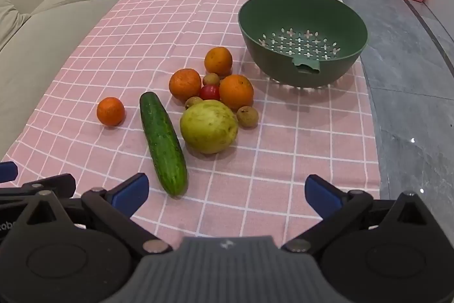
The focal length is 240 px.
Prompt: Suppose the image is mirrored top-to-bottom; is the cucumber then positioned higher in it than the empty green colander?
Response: Yes

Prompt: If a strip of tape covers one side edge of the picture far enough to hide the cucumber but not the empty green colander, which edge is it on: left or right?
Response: Left

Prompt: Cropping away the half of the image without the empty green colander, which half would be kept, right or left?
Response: Right

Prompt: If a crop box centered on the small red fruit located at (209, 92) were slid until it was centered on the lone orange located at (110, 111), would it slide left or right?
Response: Left

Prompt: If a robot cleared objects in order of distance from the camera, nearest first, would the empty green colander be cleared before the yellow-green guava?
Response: No

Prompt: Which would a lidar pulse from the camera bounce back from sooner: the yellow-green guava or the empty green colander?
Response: The yellow-green guava

